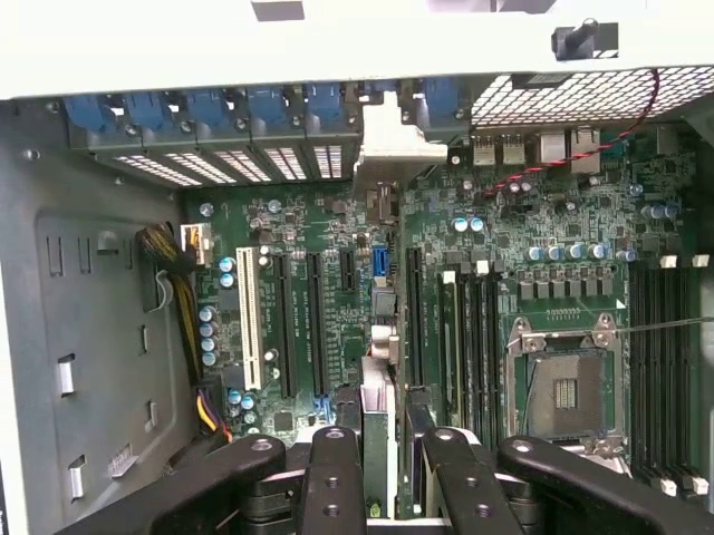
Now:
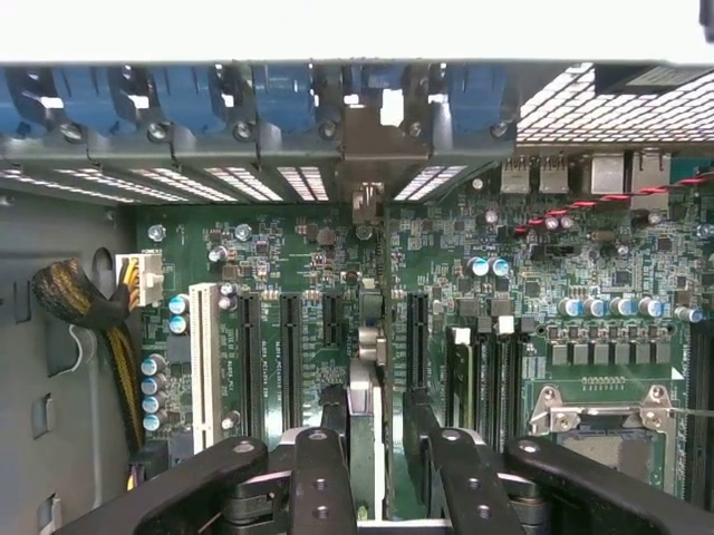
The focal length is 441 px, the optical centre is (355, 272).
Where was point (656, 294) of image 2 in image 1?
[601, 242]
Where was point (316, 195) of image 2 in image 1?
[332, 173]
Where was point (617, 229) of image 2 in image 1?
[567, 191]
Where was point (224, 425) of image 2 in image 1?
[267, 357]
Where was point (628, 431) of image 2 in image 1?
[584, 351]
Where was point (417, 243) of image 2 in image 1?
[411, 209]
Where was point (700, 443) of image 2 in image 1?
[640, 356]
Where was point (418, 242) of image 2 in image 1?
[412, 208]
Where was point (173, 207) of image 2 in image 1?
[218, 189]
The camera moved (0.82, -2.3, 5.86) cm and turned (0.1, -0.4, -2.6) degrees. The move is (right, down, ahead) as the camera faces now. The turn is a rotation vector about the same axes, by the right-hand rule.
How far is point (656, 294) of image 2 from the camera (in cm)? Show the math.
Match in image 1: (601, 242)
Lens distortion: small
Without the rotation = (601, 242) rotated by (-0.1, 0.4, 2.6) degrees = (606, 254)
Disparity in x = 606 − 656 = -50 px
Pixels from centre = 606 − 355 = 251 px
Depth = (focal length × move right − pixels from centre × move ahead) ÷ disparity = (441 × 0.82 − 251 × 5.86) ÷ (-50) = (361.62 − 1470.86) ÷ (-50) = -1109.24 ÷ (-50) = 22.2 cm
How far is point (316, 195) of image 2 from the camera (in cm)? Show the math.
Match in image 1: (332, 173)
Lens distortion: small
Without the rotation = (332, 173) rotated by (-0.1, 0.4, 2.6) degrees = (340, 173)
Disparity in x = 340 − 316 = 24 px
Pixels from centre = 340 − 355 = -15 px
Depth = (focal length × move right − pixels from centre × move ahead) ÷ disparity = (441 × 0.82 − (-15) × 5.86) ÷ 24 = (361.62 − (-87.9)) ÷ 24 = 449.52 ÷ 24 = 18.7 cm
